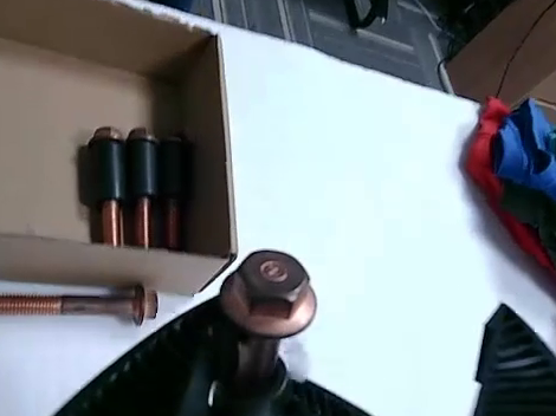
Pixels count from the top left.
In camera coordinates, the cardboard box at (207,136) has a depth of 31.8 centimeters.
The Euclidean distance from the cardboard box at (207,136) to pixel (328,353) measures 15.0 centimeters.
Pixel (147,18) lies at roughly 31.9 centimeters from the camera.
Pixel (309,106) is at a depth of 43.1 centimeters.
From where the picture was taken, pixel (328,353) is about 32.4 centimeters away.
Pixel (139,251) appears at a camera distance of 24.4 centimeters.
